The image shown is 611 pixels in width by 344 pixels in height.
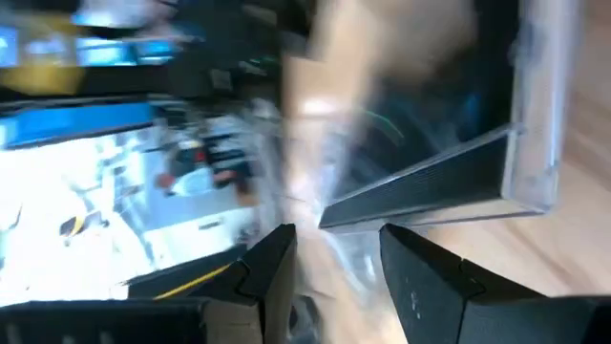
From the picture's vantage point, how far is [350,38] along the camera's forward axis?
239mm

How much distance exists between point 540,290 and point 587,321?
135 millimetres

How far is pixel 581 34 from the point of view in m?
0.11

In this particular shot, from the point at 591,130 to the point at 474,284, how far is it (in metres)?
0.09

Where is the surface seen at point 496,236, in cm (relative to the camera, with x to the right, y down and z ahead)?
(9.7, 3.1, 15.8)

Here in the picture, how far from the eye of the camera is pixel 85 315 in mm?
36

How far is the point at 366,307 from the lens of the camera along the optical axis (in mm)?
323

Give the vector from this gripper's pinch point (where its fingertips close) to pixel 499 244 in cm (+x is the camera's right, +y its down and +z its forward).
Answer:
(8.8, 1.6, 4.7)

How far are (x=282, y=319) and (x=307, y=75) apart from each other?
11.26 inches

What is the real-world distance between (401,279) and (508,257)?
100mm

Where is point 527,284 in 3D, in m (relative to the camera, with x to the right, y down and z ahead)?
(0.106, 0.052, 0.147)

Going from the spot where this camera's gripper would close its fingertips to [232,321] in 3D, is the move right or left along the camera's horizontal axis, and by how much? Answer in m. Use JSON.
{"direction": "left", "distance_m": 0.021}

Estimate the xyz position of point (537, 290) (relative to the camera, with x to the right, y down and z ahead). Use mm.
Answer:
(107, 53, 143)

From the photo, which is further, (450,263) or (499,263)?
(499,263)

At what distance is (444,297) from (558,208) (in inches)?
3.79

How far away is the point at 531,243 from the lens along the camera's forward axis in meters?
0.14

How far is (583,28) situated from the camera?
0.11 meters

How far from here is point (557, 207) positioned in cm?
12.7

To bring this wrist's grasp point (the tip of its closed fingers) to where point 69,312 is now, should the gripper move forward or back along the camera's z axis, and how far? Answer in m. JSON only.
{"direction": "back", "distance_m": 0.074}

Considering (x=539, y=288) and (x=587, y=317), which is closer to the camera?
(x=587, y=317)

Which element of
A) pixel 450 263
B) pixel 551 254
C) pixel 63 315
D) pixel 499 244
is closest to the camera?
pixel 63 315

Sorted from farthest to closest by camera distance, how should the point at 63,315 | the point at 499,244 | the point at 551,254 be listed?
the point at 499,244, the point at 551,254, the point at 63,315

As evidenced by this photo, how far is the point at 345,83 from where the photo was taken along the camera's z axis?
0.26 m

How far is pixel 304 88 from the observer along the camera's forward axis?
34.0 centimetres

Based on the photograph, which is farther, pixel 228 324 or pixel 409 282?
pixel 409 282

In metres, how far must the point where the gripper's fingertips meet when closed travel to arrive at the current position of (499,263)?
0.11
